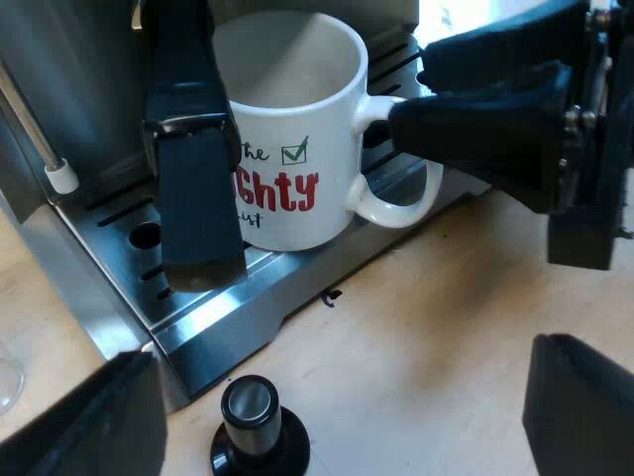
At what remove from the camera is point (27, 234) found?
338 millimetres

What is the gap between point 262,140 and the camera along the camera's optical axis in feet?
0.856

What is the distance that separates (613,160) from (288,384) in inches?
8.24

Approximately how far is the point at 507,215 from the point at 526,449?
0.164 metres

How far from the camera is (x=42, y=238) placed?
0.334 meters

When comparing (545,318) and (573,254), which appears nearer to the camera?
(573,254)

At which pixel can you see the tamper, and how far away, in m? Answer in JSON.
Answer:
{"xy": [254, 426], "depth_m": 0.250}

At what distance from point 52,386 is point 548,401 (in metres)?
0.300

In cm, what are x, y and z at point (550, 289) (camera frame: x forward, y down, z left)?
(37.6, 2.2, -14.0)

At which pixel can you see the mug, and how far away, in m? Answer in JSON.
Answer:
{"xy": [297, 199], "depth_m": 0.291}

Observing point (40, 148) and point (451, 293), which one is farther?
point (451, 293)

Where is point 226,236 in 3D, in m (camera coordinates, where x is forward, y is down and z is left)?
(0.149, -0.004, 0.025)

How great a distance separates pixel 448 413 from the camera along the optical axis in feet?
1.069

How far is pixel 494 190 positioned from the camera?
429 millimetres

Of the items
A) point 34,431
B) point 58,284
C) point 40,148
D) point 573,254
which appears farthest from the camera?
point 58,284

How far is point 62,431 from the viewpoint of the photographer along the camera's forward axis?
0.085 meters

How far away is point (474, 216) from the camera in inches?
16.29

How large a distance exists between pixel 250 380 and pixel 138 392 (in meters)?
0.161

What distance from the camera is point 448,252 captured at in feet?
1.294
